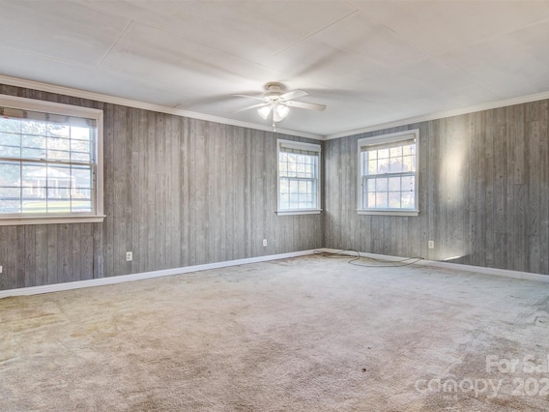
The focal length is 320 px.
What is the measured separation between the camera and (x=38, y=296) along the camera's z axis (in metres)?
3.77

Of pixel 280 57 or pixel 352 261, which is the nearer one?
pixel 280 57

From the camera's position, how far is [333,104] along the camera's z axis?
4768mm

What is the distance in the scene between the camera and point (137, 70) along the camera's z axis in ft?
11.5

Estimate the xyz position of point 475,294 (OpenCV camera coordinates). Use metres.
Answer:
(2.27, 1.00, 3.65)

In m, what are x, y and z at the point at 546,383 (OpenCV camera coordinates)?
(1.58, 1.03, 1.86)

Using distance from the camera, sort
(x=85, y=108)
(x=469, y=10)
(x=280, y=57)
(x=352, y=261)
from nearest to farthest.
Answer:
(x=469, y=10) → (x=280, y=57) → (x=85, y=108) → (x=352, y=261)

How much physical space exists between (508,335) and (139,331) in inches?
117

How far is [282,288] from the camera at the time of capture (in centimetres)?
402

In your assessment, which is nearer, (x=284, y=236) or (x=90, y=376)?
(x=90, y=376)

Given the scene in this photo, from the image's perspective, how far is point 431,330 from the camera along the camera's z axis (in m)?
2.64

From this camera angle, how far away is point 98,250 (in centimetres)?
432

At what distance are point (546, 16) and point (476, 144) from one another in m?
2.61

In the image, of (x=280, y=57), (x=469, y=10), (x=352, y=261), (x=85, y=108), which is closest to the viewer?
(x=469, y=10)

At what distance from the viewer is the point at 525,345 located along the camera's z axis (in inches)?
92.1

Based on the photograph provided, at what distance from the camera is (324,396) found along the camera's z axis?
1767mm

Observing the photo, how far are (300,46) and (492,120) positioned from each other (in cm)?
342

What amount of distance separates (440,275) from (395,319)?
218 centimetres

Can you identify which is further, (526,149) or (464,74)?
(526,149)

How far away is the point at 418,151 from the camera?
553 centimetres

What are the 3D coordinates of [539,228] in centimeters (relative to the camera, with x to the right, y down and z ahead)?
(356, 30, 431)

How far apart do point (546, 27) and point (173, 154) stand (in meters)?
4.52

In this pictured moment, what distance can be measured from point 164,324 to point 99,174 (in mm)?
2492
